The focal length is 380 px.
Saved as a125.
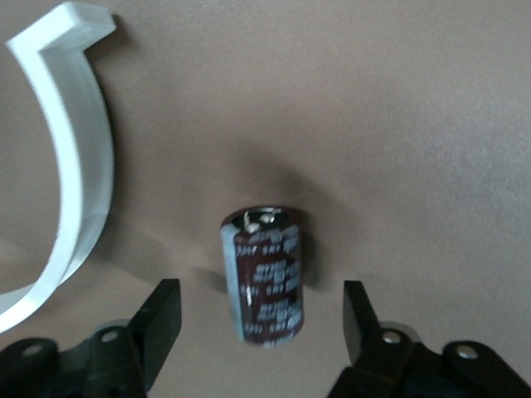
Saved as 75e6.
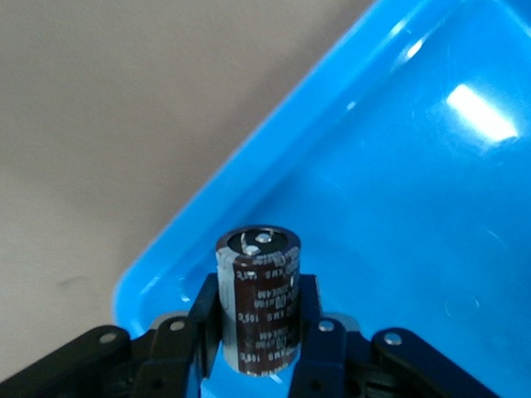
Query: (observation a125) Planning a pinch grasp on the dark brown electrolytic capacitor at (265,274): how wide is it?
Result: 2.8 centimeters
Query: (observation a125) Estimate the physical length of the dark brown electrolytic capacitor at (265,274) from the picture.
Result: 5.3 centimeters
